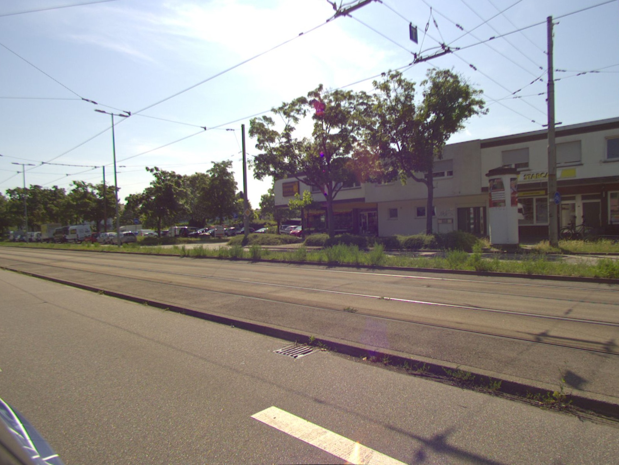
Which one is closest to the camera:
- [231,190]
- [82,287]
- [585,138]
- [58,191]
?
[82,287]

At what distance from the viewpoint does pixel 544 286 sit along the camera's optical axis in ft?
27.8

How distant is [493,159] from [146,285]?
23.9 metres

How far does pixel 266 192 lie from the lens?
68304mm

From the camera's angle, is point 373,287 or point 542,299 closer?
point 542,299

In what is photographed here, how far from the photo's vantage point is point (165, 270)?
15193mm

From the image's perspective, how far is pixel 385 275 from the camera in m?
11.3

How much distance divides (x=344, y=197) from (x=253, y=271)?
22.5 metres

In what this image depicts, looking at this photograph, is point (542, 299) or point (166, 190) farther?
point (166, 190)

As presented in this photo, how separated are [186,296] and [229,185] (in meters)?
40.1

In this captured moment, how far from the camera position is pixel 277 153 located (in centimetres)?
2599

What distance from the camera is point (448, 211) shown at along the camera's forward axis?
100 ft

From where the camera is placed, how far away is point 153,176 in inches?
1931

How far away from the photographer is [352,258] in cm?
1338

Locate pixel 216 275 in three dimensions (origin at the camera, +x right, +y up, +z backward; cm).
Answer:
(-307, -139, -1290)

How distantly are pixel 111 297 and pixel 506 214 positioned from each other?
18.0 meters

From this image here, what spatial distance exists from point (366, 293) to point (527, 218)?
86.8 feet

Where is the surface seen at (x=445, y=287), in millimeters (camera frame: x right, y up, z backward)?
(3160, -1228, -8812)

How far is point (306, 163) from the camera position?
26.8 m

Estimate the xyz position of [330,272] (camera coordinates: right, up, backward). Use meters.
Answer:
(0.69, -1.26, -12.46)

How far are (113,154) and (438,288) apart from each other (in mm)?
28079

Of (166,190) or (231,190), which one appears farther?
(231,190)

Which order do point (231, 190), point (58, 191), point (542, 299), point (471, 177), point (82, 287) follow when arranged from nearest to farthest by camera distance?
point (542, 299), point (82, 287), point (471, 177), point (231, 190), point (58, 191)
